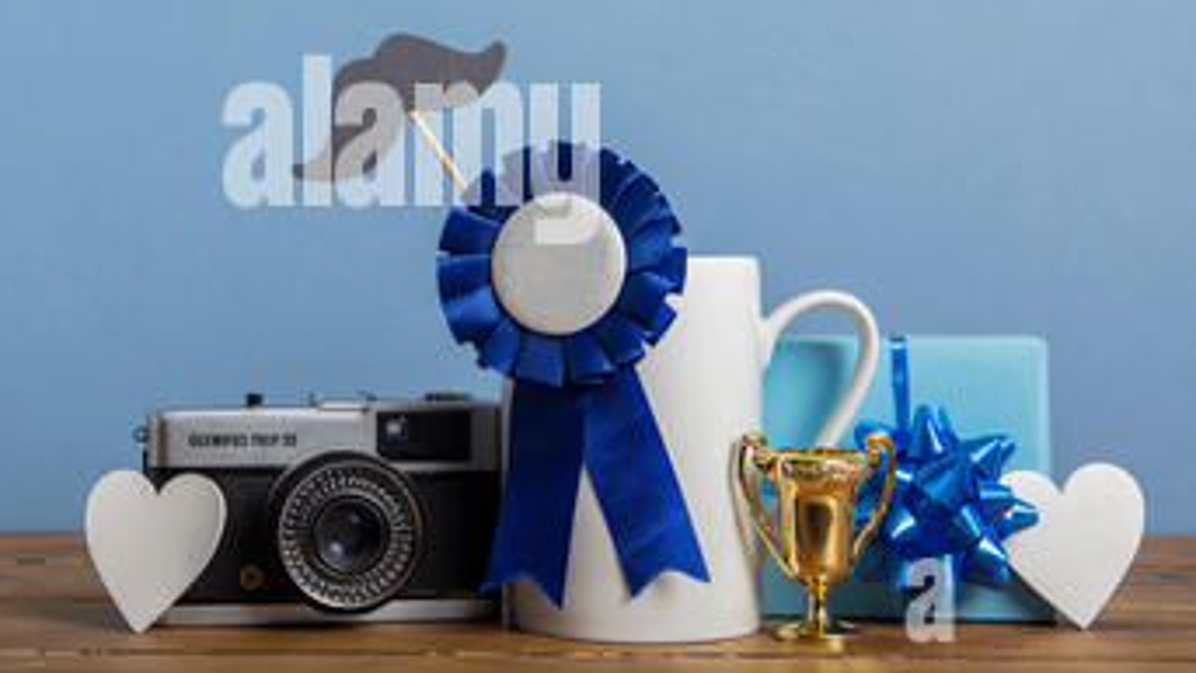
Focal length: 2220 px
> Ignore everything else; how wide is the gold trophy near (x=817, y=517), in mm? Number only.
41
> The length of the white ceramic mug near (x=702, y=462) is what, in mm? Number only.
124
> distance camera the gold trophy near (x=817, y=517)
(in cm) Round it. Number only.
68
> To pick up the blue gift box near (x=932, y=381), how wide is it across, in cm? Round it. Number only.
10
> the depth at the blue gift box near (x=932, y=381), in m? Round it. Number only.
0.72
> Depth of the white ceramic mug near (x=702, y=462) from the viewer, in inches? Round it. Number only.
27
